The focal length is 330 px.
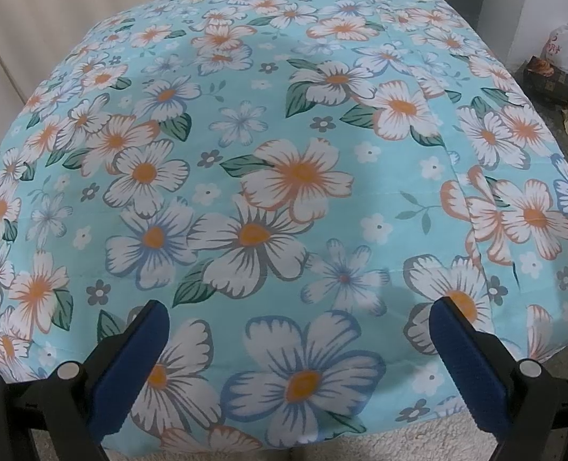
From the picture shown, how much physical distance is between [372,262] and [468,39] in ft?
1.101

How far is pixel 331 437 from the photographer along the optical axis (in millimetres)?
135

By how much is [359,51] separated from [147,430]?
1.106ft

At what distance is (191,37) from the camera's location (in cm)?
32.4

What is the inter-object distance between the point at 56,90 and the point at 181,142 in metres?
0.257

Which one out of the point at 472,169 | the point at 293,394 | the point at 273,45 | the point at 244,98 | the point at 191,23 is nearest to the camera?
the point at 293,394

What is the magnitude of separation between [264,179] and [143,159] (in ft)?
0.322

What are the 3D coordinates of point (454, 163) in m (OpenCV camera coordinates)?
(0.118, -0.045, 0.199)

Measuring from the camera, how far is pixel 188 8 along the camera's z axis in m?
0.386

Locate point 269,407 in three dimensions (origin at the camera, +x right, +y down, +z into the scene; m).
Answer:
(-0.007, 0.083, 0.137)

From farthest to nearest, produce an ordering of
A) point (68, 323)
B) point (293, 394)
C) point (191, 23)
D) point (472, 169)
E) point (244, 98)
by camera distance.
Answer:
point (191, 23), point (244, 98), point (472, 169), point (68, 323), point (293, 394)

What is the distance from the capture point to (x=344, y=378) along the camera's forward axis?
14.1 cm

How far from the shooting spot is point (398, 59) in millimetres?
260

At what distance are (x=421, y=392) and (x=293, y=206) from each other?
0.126m

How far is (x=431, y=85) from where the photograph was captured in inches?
9.41

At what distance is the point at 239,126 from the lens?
23.2 cm

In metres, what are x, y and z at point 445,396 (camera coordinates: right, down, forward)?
(0.079, 0.085, 0.134)

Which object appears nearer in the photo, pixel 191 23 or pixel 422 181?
pixel 422 181

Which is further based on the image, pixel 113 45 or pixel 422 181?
pixel 113 45

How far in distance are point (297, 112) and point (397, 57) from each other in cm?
12.7

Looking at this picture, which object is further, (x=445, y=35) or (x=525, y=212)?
(x=445, y=35)

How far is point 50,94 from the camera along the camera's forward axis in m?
0.310

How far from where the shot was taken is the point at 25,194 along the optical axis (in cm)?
22.6
